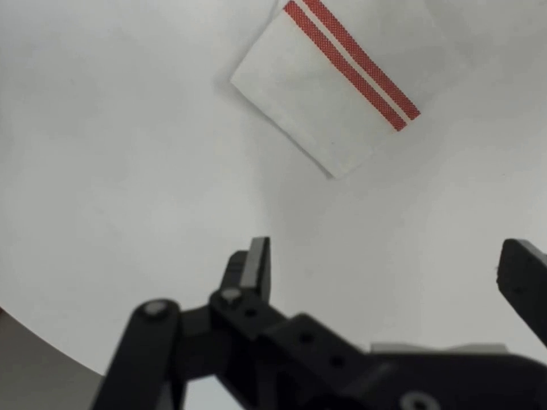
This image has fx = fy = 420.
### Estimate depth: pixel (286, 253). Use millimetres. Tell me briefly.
The depth of pixel (286, 253) is 418 millimeters.

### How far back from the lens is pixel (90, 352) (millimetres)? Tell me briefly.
The distance from the camera to pixel (90, 352) is 506 millimeters.

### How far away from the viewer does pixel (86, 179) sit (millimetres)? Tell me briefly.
Pixel (86, 179) has a depth from the camera of 411 millimeters.

